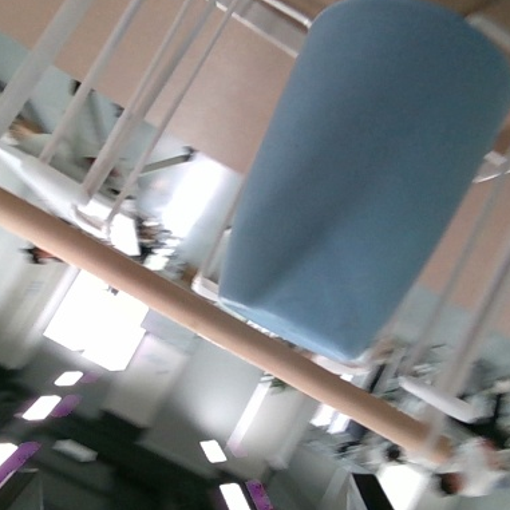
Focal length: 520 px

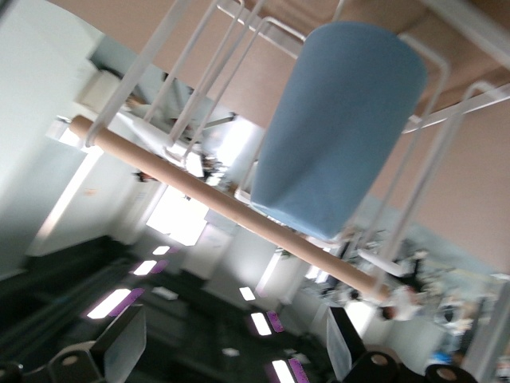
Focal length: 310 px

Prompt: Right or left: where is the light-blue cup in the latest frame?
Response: right

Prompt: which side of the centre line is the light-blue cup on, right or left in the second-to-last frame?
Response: right

